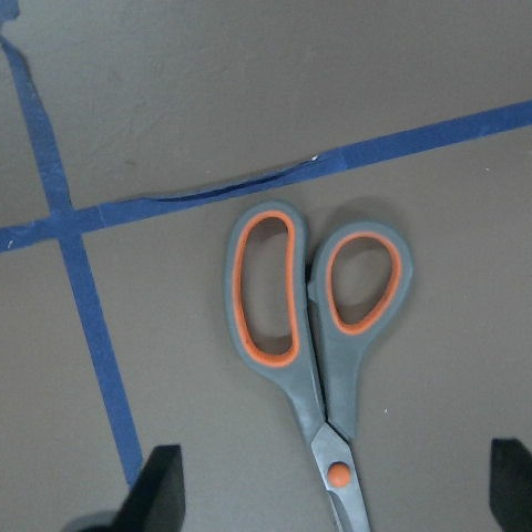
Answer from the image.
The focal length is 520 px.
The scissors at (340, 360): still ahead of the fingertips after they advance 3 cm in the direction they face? yes
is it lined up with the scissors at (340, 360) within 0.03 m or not yes
